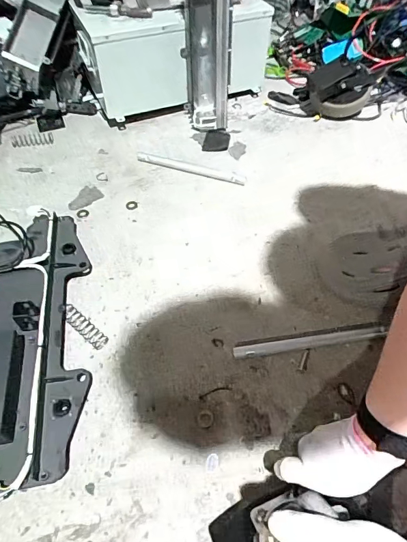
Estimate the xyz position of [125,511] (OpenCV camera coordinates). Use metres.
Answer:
(-0.095, 0.294, 0.465)

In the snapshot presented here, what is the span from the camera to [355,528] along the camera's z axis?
1.007 ft

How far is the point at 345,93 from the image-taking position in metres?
0.897

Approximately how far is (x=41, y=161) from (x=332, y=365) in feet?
2.393

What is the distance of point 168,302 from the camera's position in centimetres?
64.4

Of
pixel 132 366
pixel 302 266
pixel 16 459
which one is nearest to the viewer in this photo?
pixel 16 459

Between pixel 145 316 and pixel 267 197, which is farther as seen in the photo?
pixel 267 197

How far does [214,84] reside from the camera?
35.15 inches

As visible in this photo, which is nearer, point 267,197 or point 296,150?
point 267,197

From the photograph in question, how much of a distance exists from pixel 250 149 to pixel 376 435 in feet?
2.254

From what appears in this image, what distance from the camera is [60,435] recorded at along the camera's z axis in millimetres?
489

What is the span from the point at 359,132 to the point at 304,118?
139mm

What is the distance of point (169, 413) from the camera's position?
53.5cm

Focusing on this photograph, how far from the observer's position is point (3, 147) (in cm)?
86.9

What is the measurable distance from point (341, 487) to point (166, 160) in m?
0.699

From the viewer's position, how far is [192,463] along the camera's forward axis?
497 millimetres

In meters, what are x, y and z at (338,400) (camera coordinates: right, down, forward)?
(0.192, 0.184, 0.543)

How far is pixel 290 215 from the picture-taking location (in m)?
0.775

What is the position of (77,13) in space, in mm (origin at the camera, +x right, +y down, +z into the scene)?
(-277, -567, 839)

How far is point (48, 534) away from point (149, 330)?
287mm

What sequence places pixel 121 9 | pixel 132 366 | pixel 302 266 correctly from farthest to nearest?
pixel 121 9
pixel 302 266
pixel 132 366

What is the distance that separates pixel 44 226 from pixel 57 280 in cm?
12.3

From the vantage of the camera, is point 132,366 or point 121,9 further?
point 121,9
